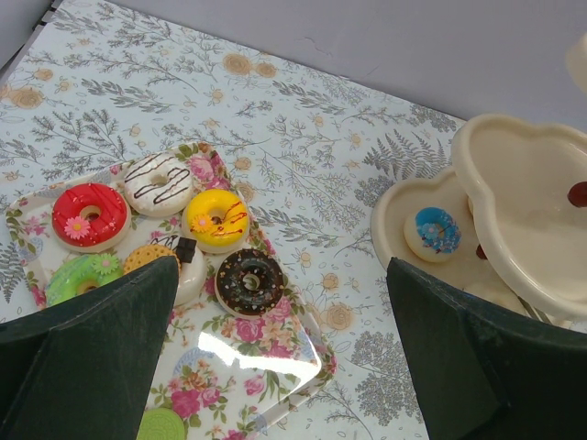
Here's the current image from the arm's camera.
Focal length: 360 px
Vertical direction of the floral tray at pixel 231,373 from the chocolate-brown donut at pixel 245,302 in the frame: down
the on-screen vertical direction for getting the glossy cream donut at pixel 158,182 to the chocolate-brown donut at pixel 245,302 is down
For it to be horizontally centred in the picture, the glossy cream donut at pixel 158,182 would have to travel to the right.
